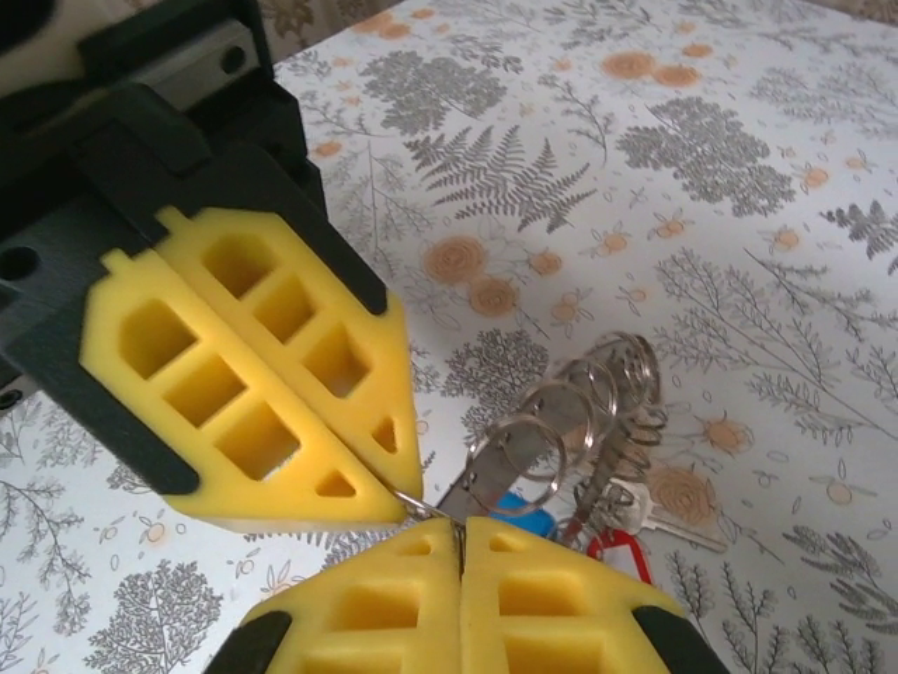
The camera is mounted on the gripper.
Operator: For horizontal centring in the photo, must the red tag travel left or right?
Robot: left
Operator: If you had to move the silver key by hand to line it up with the gripper, which sideways direction in the image would you move it?
Robot: left
